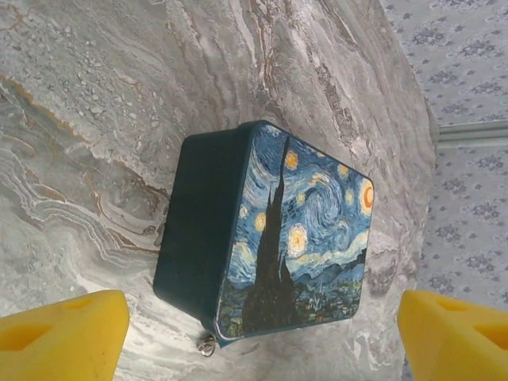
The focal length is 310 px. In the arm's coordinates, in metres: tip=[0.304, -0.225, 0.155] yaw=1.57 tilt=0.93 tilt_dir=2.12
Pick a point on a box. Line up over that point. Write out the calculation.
Box: at (263, 249)
Spot straight below the gripper: (88, 248)
Gap right in the picture ≈ 0.073 m
Gap up in the picture ≈ -0.002 m
Picture right, in the arm's axes = (cos(yaw), sin(yaw)) = (cos(1.57), sin(1.57)) = (0.001, 1.000)
Picture up, in the arm's axes = (-sin(yaw), cos(yaw)) = (-1.000, 0.001)
Move = gap right · picture right + gap up · picture up = 0.073 · (0.001, 1.000) + (-0.002) · (-1.000, 0.001) = (0.002, 0.073) m
Goal = tip + move = (0.304, -0.225) + (0.002, 0.073) = (0.306, -0.152) m
Distance to move = √(0.002² + 0.073²) = 0.073 m
Already lined up (within 0.02 m)? 0.073 ≥ 0.02, so no
